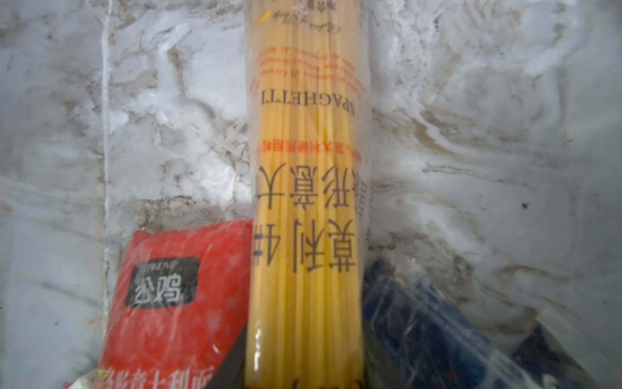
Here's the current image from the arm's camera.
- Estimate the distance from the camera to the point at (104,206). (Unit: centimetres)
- approximately 15.5 cm
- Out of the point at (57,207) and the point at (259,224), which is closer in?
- the point at (259,224)
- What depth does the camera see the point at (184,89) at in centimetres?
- approximately 16.1 cm
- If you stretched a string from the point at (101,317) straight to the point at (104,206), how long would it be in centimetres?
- approximately 6.9 cm
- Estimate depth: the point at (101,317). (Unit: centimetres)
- approximately 14.2 cm
